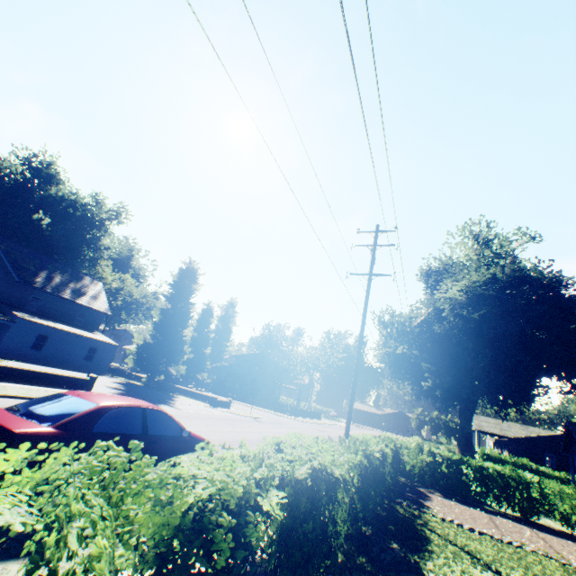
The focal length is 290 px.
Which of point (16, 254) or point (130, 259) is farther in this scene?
point (130, 259)

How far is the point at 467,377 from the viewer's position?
26359 mm

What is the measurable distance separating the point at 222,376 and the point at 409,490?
44189mm

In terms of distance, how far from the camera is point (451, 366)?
2630cm

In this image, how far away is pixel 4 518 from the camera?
3.93 feet

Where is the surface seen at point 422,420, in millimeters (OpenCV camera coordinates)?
(28119, 27743, 60188)

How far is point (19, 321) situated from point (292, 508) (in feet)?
108

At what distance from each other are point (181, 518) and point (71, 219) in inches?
2213

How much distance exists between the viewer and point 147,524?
4.89 feet

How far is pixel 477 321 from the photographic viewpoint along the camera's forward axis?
2622 cm

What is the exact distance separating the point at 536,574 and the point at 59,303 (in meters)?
41.2

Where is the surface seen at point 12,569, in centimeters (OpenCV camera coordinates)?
(-295, 301, 308)

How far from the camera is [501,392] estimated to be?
2628 cm

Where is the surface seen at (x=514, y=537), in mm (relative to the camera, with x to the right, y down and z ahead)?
(7356, 8116, 9359)

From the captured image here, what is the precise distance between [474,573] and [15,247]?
146ft

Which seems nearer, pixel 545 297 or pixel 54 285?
pixel 545 297

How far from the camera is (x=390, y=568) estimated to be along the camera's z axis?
5199mm

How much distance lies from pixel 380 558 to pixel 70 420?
20.5ft

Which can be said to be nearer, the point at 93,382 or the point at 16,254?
the point at 93,382

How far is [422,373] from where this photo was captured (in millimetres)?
31406

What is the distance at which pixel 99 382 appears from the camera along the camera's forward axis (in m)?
23.9

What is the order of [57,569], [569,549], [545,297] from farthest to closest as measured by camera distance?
[545,297] → [569,549] → [57,569]

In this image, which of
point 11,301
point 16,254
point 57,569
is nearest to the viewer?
point 57,569
